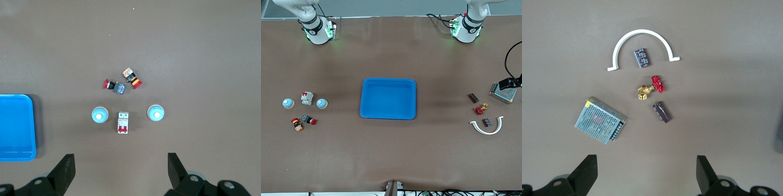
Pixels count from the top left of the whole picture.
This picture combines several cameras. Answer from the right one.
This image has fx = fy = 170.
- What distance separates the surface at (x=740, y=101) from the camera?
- 48.2 centimetres
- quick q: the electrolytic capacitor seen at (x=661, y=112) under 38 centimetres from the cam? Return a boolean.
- false
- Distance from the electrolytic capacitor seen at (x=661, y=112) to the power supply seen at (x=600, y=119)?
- 18.0 centimetres
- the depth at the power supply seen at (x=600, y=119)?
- 50.2 centimetres
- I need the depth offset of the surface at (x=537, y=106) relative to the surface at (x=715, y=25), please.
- 11.7 centimetres
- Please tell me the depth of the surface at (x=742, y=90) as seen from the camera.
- 47.3 centimetres
